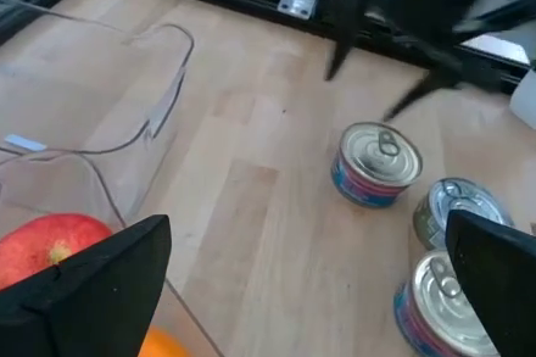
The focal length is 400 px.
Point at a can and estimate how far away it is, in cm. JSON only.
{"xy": [377, 165], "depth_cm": 37.9}
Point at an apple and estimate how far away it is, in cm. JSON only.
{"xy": [56, 235], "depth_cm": 22.7}
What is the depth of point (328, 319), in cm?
31.3
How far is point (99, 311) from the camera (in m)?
0.07
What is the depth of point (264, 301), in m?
0.31
